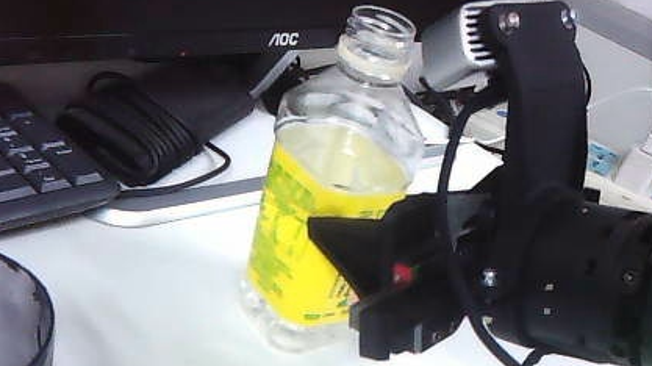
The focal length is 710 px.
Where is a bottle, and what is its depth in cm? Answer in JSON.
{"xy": [349, 143], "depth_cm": 30.8}
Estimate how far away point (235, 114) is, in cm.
52.3
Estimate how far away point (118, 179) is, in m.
0.429
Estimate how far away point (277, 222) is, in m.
0.327
